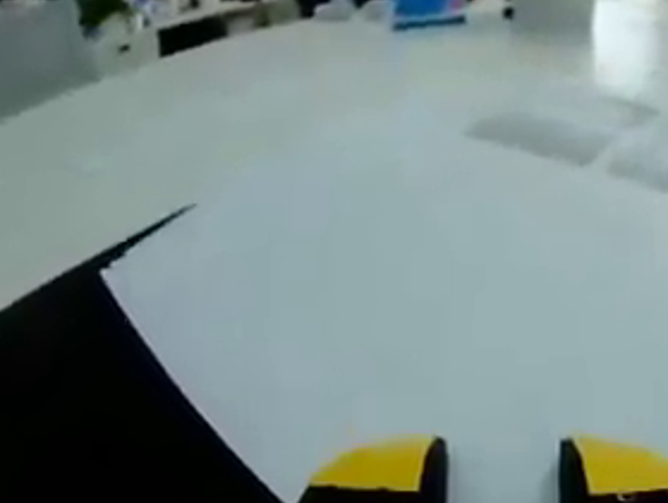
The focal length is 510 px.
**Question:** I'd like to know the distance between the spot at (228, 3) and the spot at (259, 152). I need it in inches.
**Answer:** about 120.1 in

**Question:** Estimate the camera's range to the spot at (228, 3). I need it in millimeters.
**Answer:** about 2929 mm

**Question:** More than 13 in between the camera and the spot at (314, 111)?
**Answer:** yep

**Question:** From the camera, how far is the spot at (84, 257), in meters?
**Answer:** about 0.258 m

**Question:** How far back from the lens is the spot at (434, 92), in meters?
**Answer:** about 0.407 m

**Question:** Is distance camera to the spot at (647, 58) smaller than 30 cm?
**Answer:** nope

